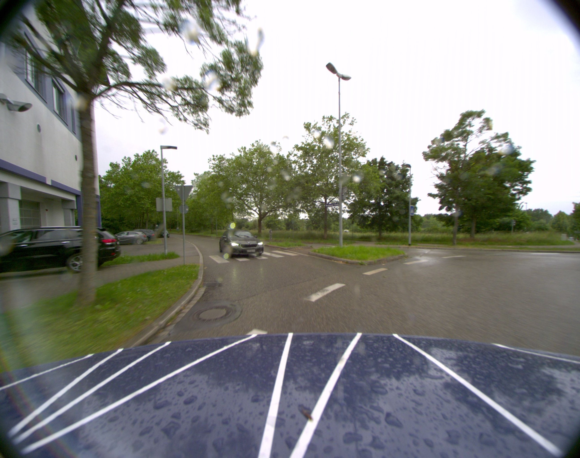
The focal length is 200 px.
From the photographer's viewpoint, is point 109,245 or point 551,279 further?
point 109,245

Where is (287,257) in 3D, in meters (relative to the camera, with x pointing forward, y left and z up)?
(11.54, 0.22, -1.48)

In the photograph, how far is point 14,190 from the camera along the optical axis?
36.5ft

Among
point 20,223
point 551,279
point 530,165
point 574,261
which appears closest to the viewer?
point 551,279

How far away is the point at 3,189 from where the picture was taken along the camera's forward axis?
10535 millimetres

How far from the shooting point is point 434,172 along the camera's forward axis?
1301cm

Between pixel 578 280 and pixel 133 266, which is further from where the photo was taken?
pixel 133 266

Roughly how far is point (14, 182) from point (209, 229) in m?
48.4

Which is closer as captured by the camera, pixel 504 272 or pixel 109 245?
pixel 504 272

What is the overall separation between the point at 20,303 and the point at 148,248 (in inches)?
624

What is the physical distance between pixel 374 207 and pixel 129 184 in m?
35.2

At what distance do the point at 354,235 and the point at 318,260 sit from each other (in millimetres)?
20396

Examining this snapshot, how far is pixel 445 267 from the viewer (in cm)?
812

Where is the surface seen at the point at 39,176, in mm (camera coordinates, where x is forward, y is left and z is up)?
(12810, 15811, 3439)

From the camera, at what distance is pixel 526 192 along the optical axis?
1713 cm

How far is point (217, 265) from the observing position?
30.4ft

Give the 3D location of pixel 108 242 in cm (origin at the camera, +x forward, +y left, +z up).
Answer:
(799, 715, -45)

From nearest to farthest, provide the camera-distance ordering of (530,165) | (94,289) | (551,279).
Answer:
(94,289), (551,279), (530,165)

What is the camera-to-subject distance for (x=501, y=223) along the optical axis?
3632 centimetres

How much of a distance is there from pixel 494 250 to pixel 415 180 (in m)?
14.8

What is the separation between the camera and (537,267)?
791 centimetres

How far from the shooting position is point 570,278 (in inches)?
243

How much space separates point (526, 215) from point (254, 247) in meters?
47.1
